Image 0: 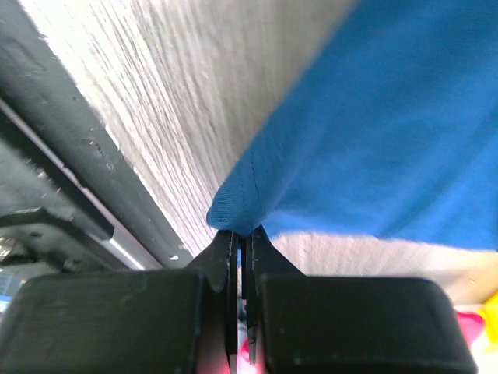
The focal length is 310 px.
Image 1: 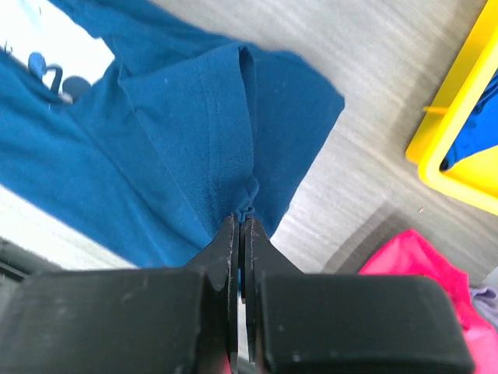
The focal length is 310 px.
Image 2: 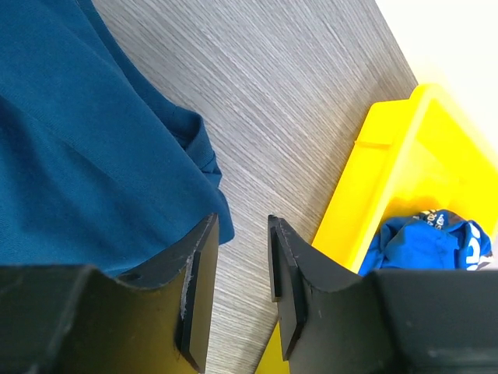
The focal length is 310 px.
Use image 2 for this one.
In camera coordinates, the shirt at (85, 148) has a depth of 5 in.
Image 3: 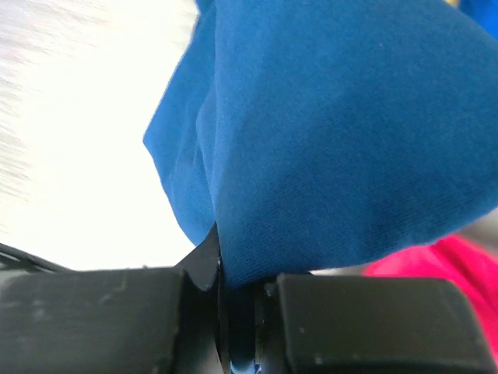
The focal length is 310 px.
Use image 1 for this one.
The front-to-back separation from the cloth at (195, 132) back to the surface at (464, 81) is 3 in.
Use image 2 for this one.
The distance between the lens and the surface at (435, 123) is 12 in.
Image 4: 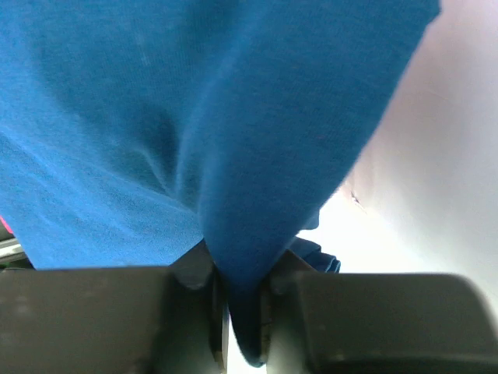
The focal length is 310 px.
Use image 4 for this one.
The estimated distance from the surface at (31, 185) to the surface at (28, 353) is 7 in.
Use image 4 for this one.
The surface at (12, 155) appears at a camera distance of 6 in.
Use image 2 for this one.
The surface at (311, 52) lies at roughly 10 in from the camera.
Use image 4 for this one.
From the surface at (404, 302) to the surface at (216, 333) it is 2 in.
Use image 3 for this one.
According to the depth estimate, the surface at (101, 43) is 10 in from the camera.
